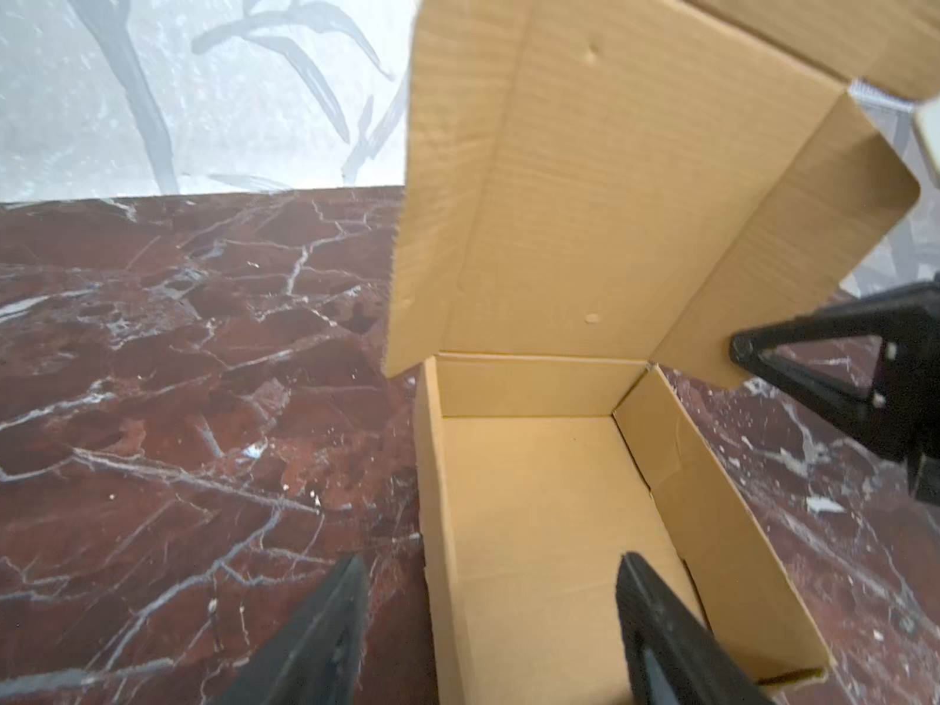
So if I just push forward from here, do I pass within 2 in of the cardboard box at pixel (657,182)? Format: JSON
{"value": false}
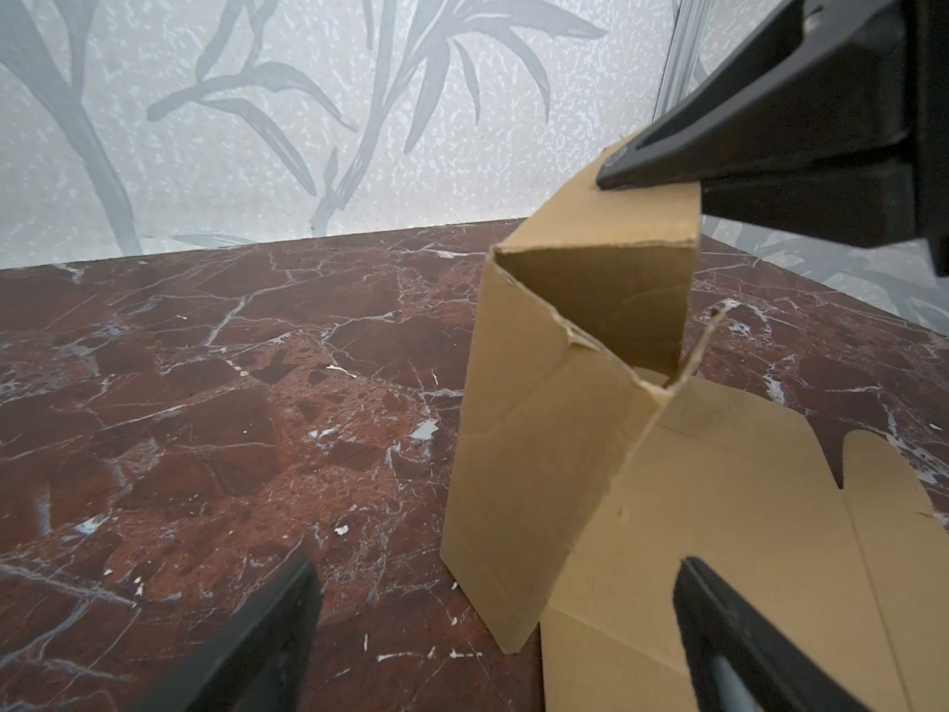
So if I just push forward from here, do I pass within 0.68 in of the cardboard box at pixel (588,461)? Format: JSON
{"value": false}
